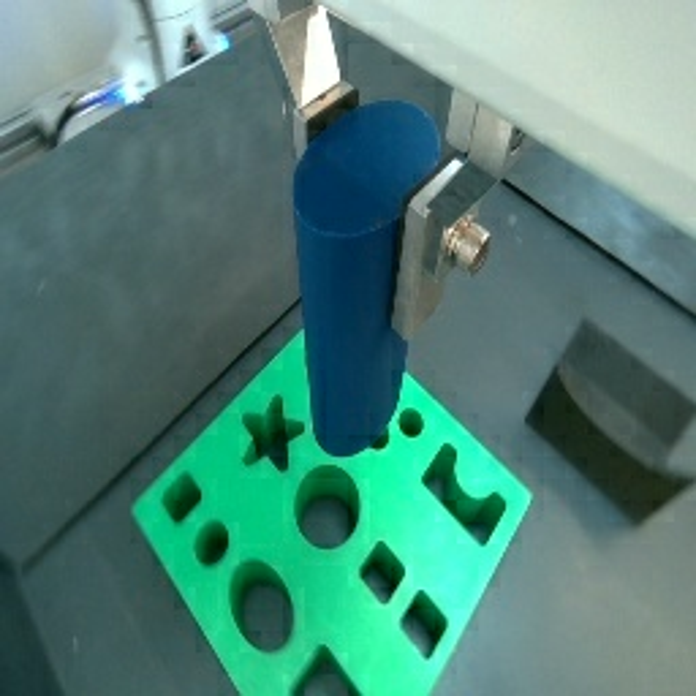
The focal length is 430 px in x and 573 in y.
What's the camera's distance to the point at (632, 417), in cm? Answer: Maybe 42.1 cm.
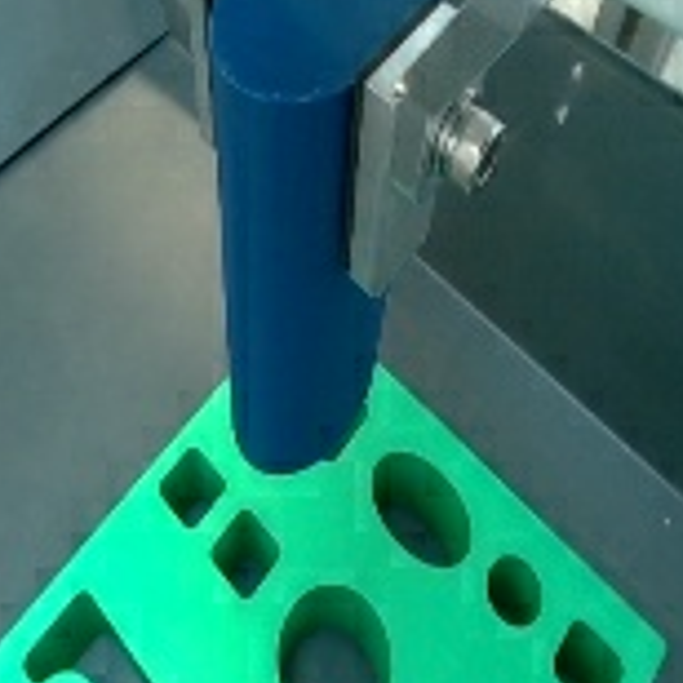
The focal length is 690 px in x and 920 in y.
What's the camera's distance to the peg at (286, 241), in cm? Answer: Maybe 12.6 cm.
